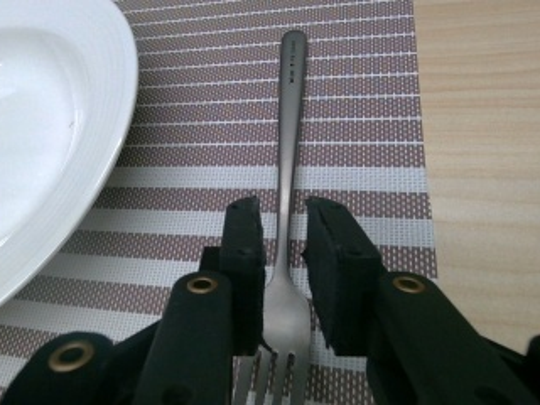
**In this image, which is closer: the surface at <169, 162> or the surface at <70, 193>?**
The surface at <70, 193>

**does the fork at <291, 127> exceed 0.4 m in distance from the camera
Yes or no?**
No

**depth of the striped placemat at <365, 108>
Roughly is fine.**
0.17 m

